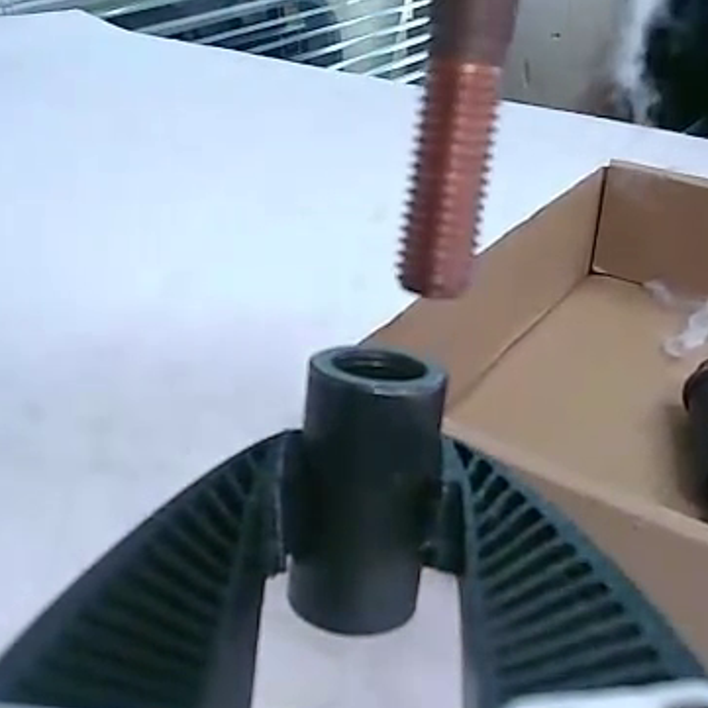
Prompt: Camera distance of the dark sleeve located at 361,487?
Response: Around 11.9 cm.

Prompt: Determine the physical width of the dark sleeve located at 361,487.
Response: Around 2.2 cm.

